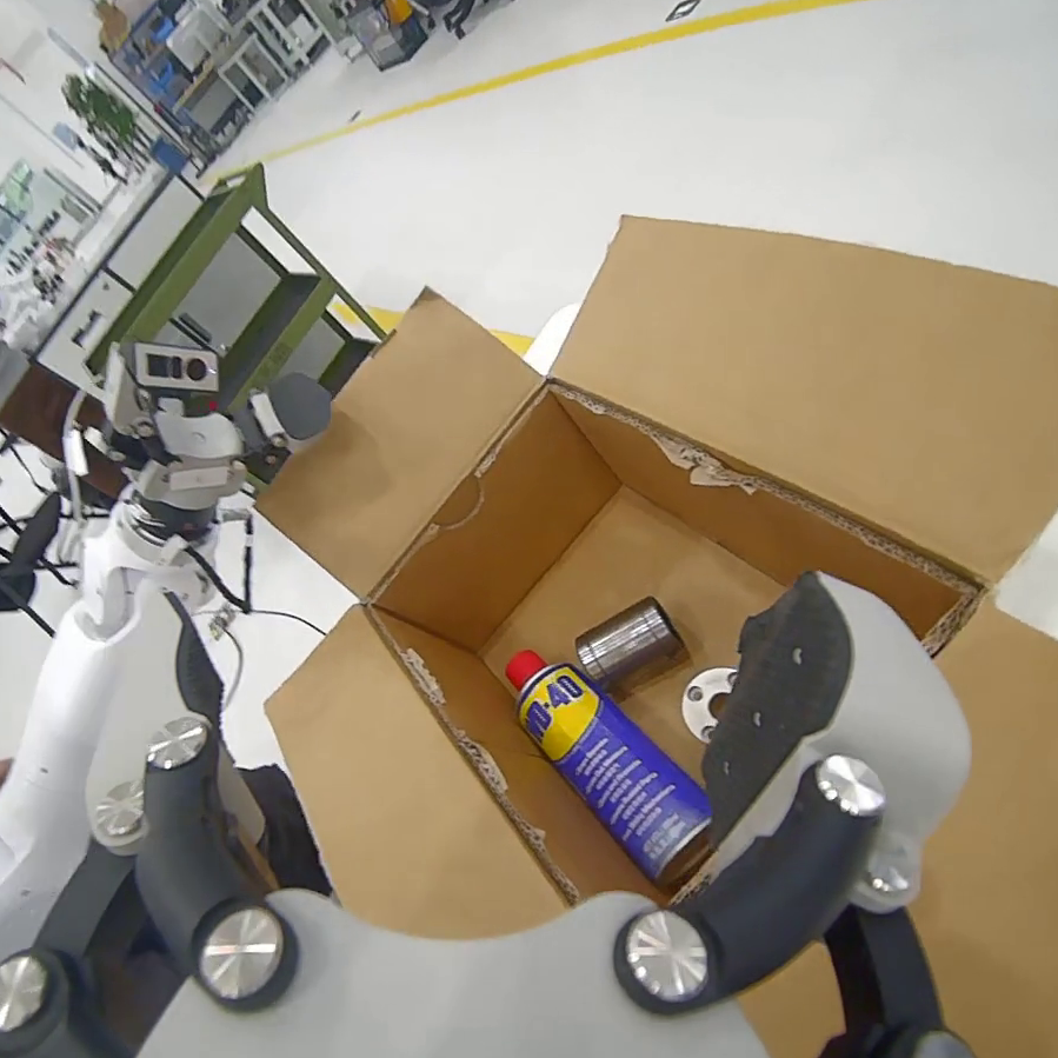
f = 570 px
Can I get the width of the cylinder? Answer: Something like 3.1 inches.
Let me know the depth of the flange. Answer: Maybe 15.9 inches.
